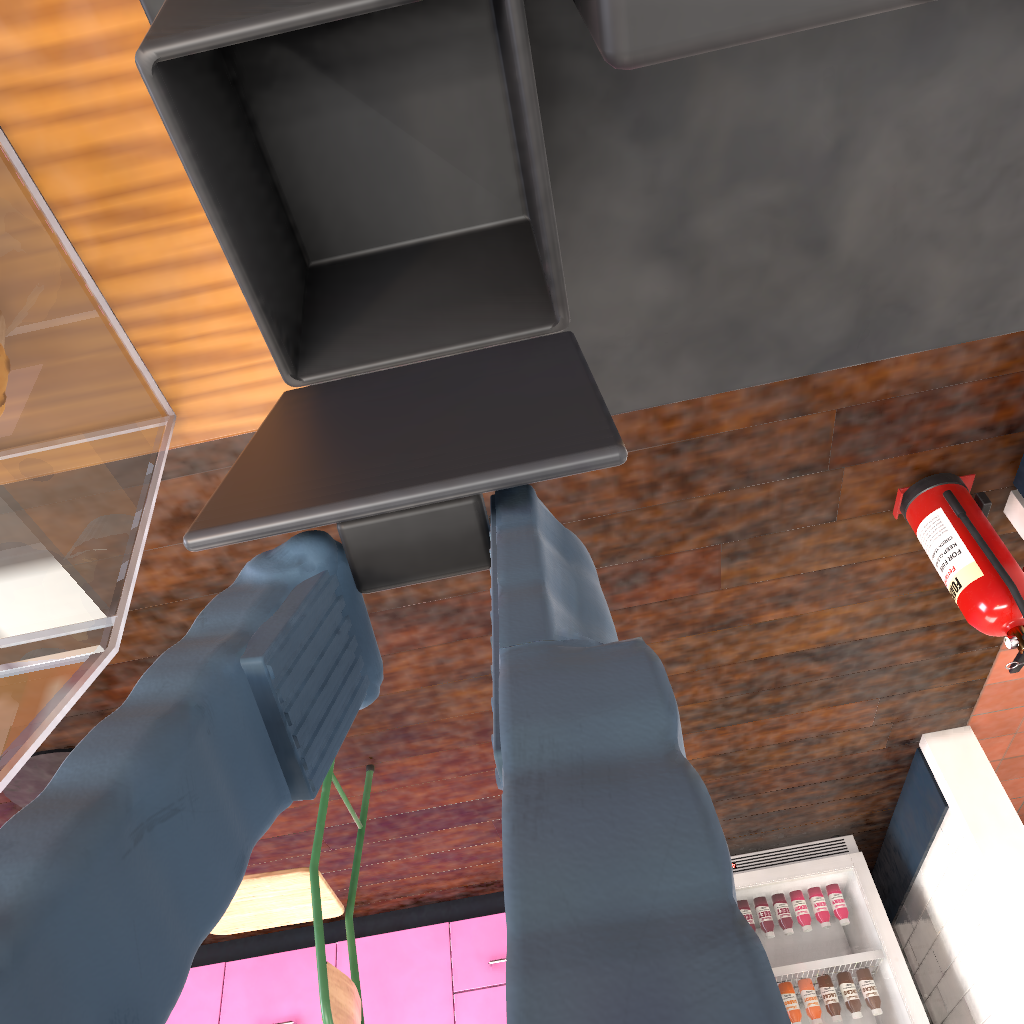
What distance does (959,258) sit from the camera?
1.116ft

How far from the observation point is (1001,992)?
2762 millimetres

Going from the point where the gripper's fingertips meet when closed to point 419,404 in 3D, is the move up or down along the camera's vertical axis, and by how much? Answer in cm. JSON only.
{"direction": "up", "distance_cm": 3.9}

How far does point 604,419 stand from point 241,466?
86 mm

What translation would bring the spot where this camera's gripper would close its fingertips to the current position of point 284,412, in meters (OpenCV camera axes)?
(-0.060, -0.039, 0.042)

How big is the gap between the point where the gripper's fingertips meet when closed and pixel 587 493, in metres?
1.732

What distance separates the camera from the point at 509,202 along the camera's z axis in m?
0.298

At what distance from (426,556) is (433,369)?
86mm

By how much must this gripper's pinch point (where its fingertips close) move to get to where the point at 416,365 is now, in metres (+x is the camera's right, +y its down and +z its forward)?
(-0.026, -0.055, 0.059)

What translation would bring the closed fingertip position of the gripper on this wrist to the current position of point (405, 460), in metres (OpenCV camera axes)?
(-0.020, -0.022, -0.012)

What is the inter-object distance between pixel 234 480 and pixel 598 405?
83mm

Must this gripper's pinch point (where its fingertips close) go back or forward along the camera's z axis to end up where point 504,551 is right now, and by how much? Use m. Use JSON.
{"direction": "back", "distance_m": 0.038}

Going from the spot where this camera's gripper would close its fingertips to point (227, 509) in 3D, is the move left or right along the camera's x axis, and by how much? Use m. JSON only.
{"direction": "left", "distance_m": 0.057}

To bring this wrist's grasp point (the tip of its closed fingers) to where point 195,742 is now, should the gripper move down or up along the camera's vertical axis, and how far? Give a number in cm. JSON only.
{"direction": "down", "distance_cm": 2.3}

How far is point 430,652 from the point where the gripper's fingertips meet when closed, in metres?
2.137

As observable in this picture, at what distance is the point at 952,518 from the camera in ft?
6.253

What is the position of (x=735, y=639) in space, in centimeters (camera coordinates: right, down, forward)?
(62.8, 35.8, 240.5)

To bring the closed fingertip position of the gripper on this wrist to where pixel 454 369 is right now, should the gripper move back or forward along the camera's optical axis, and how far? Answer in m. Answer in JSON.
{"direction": "forward", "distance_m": 0.047}

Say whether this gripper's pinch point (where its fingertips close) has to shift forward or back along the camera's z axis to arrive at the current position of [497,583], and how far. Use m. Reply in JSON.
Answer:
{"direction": "back", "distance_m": 0.047}

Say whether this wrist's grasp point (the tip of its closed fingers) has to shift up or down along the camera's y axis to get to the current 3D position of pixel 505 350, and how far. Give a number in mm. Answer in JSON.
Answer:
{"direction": "up", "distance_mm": 58}
